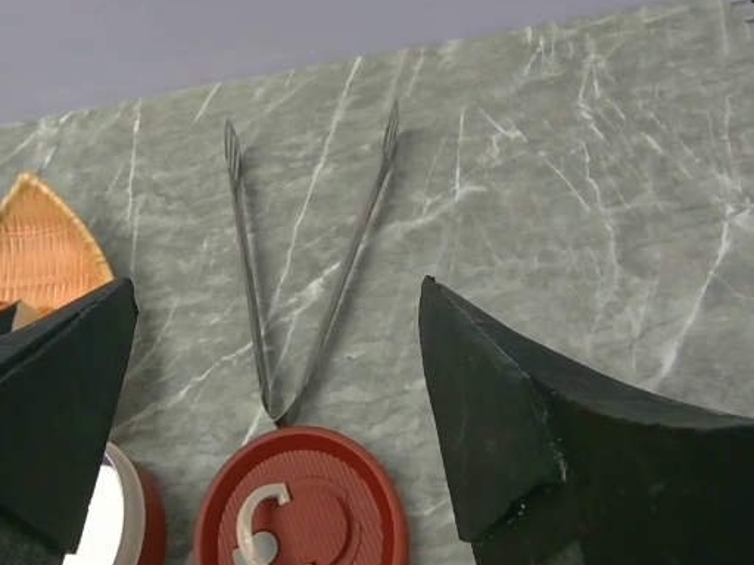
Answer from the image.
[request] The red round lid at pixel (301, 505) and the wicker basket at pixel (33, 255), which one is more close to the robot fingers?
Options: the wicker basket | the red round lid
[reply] the red round lid
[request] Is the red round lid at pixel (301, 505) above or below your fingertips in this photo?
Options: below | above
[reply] below
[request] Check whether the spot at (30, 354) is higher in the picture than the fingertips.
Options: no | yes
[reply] no
